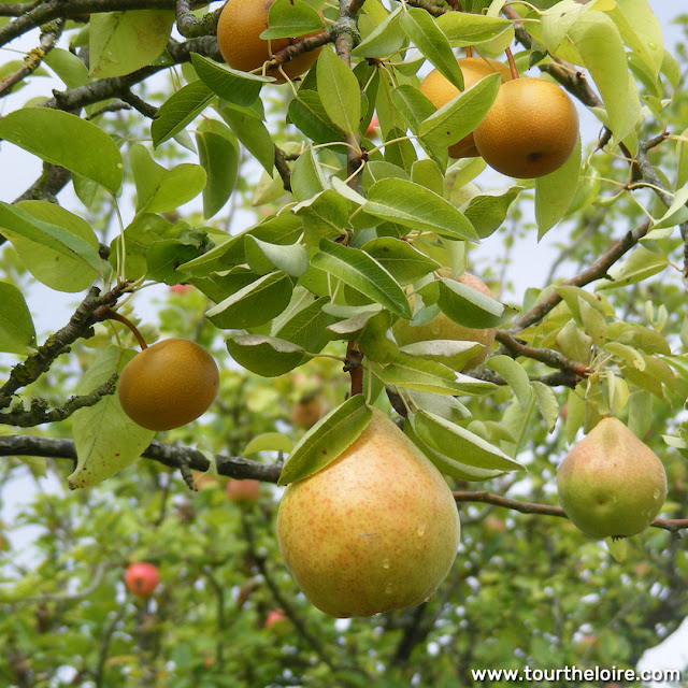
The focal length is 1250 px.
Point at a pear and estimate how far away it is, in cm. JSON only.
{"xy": [370, 527], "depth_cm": 54.0}
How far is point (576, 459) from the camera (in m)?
0.82
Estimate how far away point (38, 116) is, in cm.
61.5
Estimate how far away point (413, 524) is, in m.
0.54
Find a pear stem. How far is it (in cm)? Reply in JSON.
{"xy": [355, 368], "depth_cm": 56.3}
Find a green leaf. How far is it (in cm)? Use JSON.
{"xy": [104, 426], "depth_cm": 73.6}
